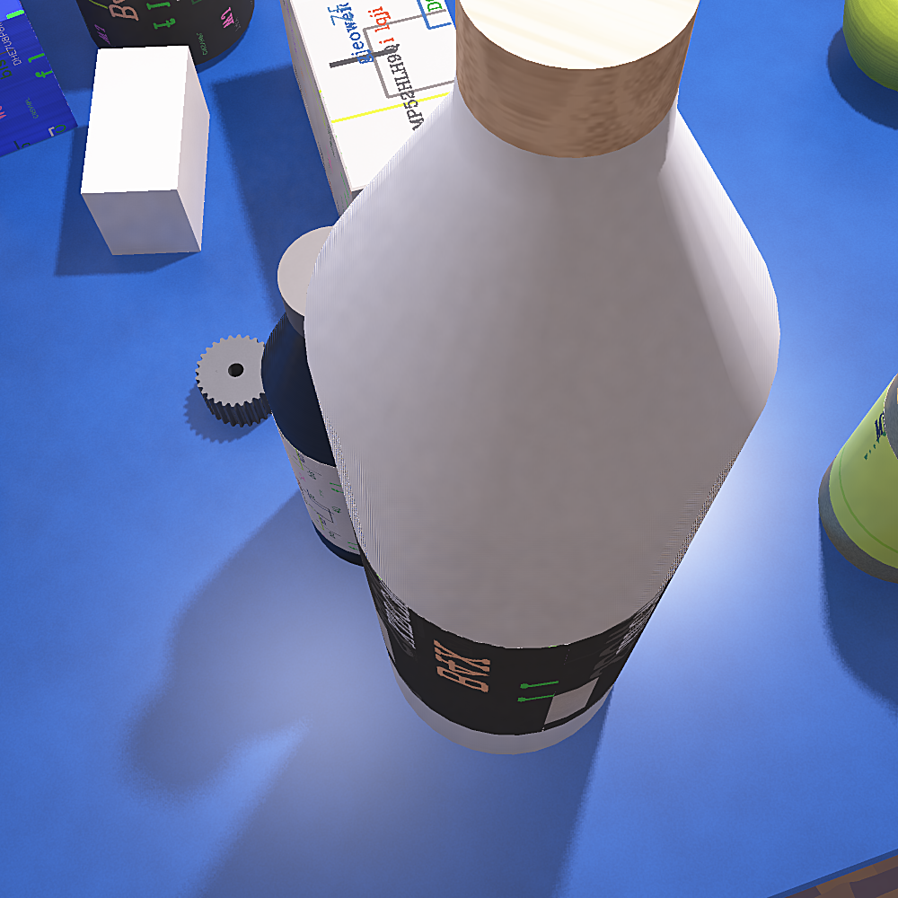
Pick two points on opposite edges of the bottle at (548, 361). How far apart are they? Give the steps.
True size: about 8.4 cm
Edge pixels: (324, 420), (776, 302)
Size in pixels = sqrt((776 - 324)^2 + (420 - 302)^2) = 467 px
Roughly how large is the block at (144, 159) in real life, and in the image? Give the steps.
True size: about 8.9 cm
Edge pixels: (138, 253), (152, 47)
Size in pixels = sqrt((152 - 138)^2 + (253 - 47)^2) = 206 px
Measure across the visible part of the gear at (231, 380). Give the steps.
True size: about 3.4 cm
Edge pixels: (227, 340), (236, 423)
Size in pixels = sqrt((236 - 227)^2 + (423 - 340)^2) = 83 px
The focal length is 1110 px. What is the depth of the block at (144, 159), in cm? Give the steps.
Distance = focal length * true size / size in pixels = 1110 * 8.9 / 206 = 48.0 cm
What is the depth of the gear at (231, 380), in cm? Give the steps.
Distance = focal length * true size / size in pixels = 1110 * 3.4 / 83 = 45.5 cm
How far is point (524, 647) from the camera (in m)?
0.259
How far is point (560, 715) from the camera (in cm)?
34.7
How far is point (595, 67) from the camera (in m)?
0.129
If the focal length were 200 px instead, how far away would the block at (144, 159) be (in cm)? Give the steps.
Distance = focal length * true size / size in pixels = 200 * 8.9 / 206 = 8.6 cm
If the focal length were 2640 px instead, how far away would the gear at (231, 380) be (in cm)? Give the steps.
Distance = focal length * true size / size in pixels = 2640 * 3.4 / 83 = 108.1 cm
